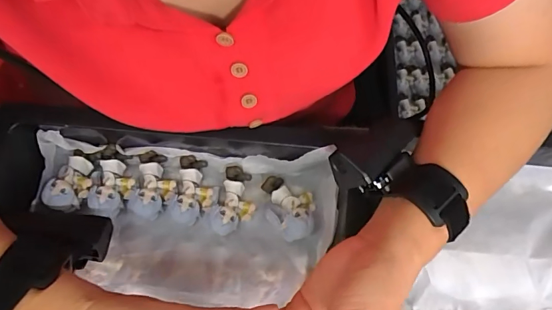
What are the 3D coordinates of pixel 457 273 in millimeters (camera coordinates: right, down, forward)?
(155, 102, 346)

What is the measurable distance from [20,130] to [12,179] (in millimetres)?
41

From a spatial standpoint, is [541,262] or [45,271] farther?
[541,262]

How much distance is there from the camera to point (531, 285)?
0.345 m

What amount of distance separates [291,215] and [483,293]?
0.571 ft

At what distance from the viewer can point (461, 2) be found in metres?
0.269

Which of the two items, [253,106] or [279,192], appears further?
[279,192]

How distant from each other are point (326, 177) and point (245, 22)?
174mm

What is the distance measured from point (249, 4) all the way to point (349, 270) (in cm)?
17.9

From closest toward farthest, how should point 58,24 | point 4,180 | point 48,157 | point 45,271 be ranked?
point 58,24, point 45,271, point 4,180, point 48,157

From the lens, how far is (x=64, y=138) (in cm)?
35.4

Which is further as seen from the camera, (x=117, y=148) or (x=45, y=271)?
(x=117, y=148)

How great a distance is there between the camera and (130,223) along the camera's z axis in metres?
0.382

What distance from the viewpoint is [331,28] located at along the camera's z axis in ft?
0.869

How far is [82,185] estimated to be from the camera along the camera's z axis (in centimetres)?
36.4

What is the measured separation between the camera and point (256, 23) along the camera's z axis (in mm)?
262

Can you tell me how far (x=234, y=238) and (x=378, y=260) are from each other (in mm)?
176

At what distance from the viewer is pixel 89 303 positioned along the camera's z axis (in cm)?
25.7

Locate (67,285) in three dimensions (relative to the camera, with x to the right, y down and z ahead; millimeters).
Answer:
(-135, 85, 262)

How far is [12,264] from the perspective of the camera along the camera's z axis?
262 mm

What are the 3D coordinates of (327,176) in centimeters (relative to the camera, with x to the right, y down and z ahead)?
(4.8, 2.0, 38.0)

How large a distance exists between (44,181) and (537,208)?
46.0 centimetres

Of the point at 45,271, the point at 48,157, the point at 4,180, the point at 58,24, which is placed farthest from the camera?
the point at 48,157
